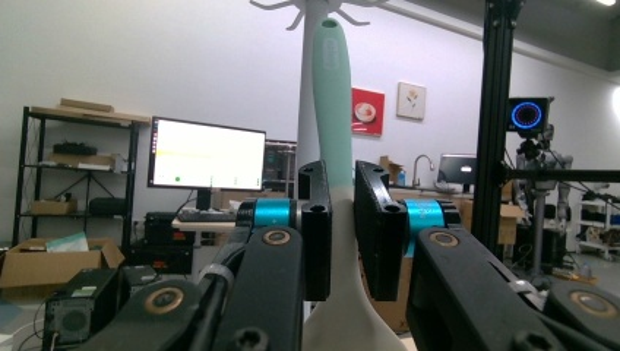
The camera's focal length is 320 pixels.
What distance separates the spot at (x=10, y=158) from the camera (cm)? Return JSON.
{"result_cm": 249.7}
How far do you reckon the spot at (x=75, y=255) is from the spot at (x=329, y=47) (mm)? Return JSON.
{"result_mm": 2484}
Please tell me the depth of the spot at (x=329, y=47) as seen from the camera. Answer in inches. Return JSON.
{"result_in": 5.9}
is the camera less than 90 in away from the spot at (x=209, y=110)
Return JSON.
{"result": false}
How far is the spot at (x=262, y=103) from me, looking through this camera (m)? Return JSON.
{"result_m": 3.107}
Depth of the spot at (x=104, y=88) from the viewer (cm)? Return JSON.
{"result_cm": 269.5}
